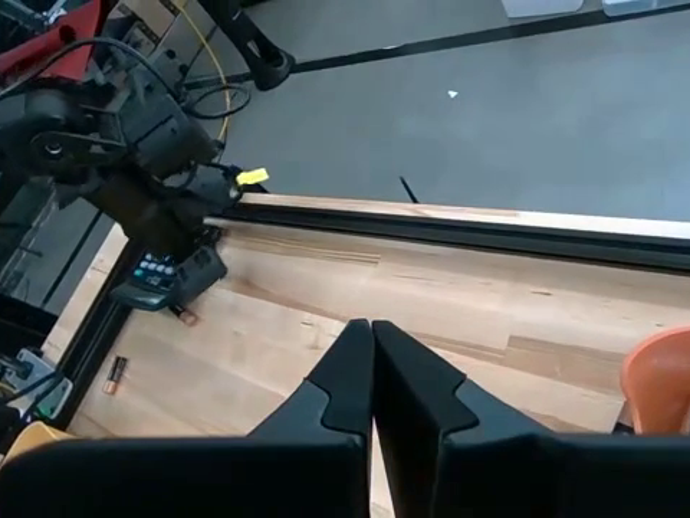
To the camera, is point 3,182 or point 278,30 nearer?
point 3,182

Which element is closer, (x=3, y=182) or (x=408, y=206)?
(x=408, y=206)

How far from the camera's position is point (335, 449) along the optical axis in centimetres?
3.5

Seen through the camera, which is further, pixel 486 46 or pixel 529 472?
pixel 486 46

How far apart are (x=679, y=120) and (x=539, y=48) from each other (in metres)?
0.565

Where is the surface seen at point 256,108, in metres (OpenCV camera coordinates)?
(-0.463, -0.786, 2.432)

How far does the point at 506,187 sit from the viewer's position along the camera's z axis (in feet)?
4.763

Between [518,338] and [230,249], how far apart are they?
1.249 feet

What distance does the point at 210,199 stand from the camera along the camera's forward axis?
51.8cm

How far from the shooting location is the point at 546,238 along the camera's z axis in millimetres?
389

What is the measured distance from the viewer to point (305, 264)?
1.739ft

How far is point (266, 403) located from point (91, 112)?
32.3cm

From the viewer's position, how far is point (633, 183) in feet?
4.137

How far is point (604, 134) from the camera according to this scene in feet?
4.495

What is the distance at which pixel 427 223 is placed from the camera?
456 mm

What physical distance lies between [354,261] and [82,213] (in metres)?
2.922

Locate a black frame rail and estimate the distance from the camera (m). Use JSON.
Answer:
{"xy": [511, 238], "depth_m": 0.405}

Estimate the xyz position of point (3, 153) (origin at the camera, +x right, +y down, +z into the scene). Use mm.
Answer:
(-280, -87, 373)
